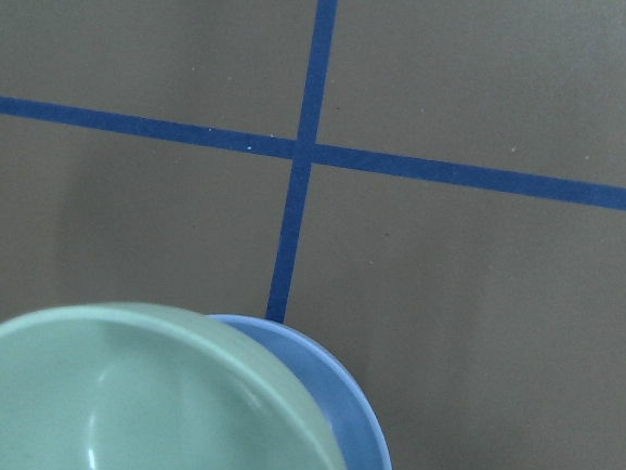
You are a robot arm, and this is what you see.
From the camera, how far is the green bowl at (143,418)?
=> 7.5 in
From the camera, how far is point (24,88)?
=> 11.1 in
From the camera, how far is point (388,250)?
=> 9.7 in
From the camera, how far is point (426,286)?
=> 9.6 in
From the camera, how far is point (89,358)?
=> 7.1 in
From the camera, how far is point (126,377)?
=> 7.3 in
